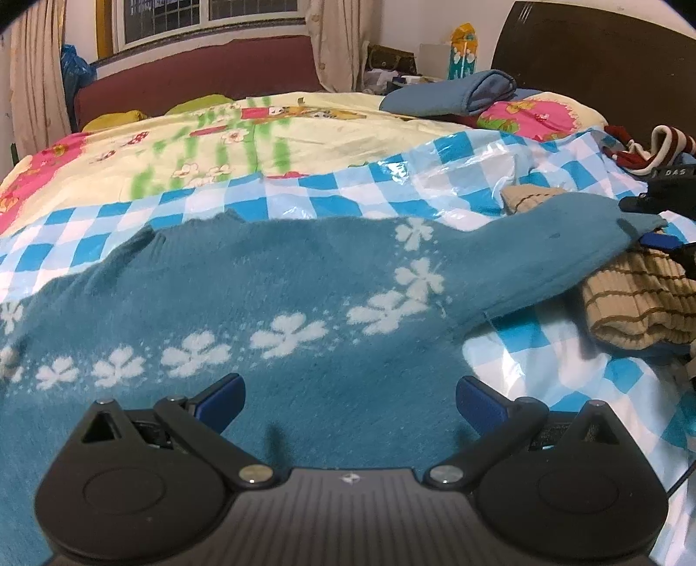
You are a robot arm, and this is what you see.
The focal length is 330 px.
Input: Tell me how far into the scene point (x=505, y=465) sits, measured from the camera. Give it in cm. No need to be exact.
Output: Roughly 6 centimeters from the viewpoint.
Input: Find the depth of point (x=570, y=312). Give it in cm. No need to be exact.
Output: 27 centimeters, roughly.
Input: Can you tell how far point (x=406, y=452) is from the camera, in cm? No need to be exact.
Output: Maybe 17 centimeters.
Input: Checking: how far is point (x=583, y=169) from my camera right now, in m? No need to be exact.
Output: Point (x=583, y=169) sits about 0.41 meters away.
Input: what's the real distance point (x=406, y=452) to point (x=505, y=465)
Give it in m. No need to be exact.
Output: The distance is about 0.12 meters.
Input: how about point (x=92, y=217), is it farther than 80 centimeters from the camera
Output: No
